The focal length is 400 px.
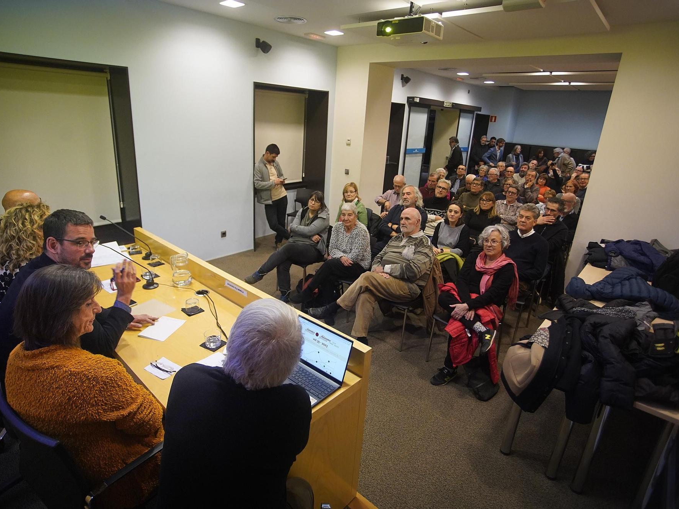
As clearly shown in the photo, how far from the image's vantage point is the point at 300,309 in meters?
3.89

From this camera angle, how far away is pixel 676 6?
307cm

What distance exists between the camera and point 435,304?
125 inches

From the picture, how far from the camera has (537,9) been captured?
3.13m

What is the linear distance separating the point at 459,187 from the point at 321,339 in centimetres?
456

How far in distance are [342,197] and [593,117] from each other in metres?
8.67

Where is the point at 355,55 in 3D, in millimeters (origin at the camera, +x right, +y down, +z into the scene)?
(222, -2741, 5493)

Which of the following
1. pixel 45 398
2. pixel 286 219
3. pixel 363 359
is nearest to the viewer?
pixel 45 398

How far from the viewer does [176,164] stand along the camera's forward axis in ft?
14.0

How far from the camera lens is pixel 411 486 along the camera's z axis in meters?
2.06

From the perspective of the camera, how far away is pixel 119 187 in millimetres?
4189

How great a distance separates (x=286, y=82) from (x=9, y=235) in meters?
3.89

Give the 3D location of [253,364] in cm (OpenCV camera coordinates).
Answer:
(-23, 30, 107)

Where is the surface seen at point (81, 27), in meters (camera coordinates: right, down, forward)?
(-2.18, -1.92, 3.28)

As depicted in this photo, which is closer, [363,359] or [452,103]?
[363,359]

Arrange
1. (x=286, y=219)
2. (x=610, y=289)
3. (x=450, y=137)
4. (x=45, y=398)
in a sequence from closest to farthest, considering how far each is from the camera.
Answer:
(x=45, y=398) → (x=610, y=289) → (x=286, y=219) → (x=450, y=137)

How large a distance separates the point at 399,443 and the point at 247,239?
3.68 metres

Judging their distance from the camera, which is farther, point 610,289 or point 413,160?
point 413,160

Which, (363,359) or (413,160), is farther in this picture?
(413,160)

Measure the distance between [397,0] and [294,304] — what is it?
112 inches

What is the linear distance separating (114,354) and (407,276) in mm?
2060

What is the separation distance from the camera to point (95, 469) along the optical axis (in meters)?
1.26

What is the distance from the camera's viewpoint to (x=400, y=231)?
431 centimetres
